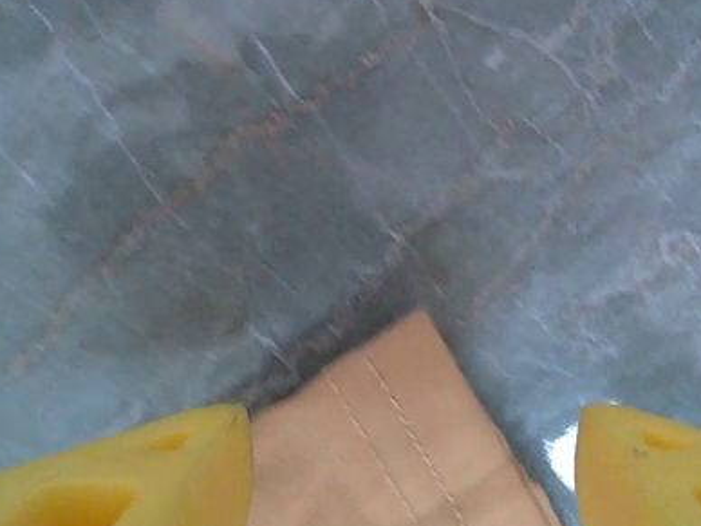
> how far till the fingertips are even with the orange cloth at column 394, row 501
13 millimeters.
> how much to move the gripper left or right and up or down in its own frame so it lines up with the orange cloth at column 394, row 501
Left by 3 millimeters; down by 28 millimeters.
